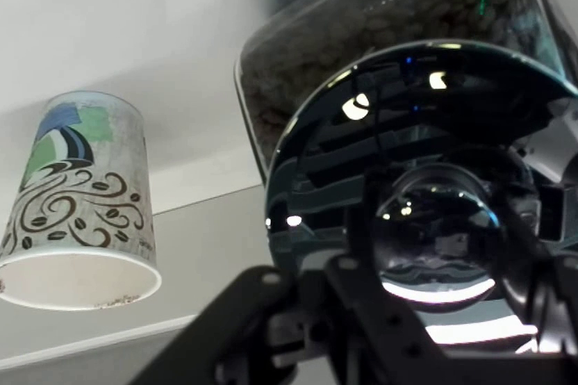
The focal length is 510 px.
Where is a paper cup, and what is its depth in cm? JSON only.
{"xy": [84, 187], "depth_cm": 27.4}
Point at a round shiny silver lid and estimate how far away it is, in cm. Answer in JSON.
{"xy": [331, 144], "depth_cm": 17.7}
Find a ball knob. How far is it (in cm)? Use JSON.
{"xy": [438, 249], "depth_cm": 16.7}
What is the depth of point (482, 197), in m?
0.16
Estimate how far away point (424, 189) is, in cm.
16.4
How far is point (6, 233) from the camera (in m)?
0.27
